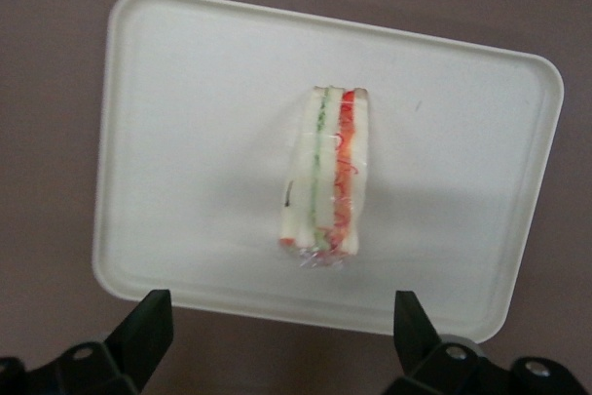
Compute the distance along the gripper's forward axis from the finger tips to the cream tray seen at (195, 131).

17.1 cm

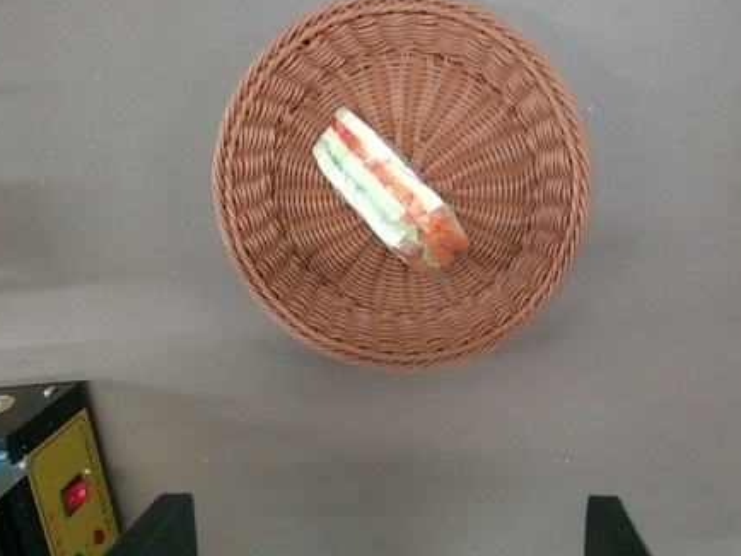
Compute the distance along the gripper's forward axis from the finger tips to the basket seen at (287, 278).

39.7 cm

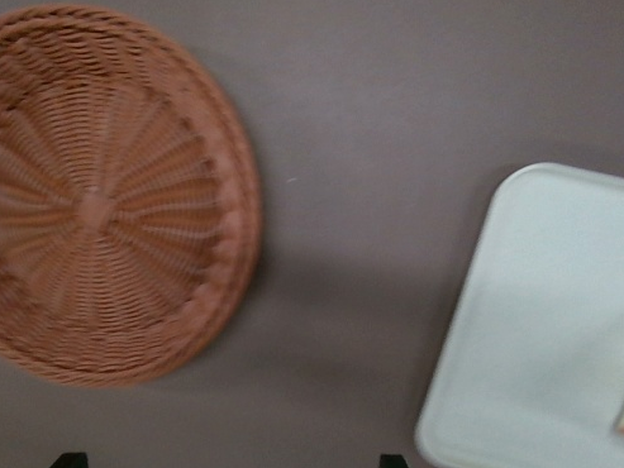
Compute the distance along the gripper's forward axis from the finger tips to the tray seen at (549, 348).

23.9 cm

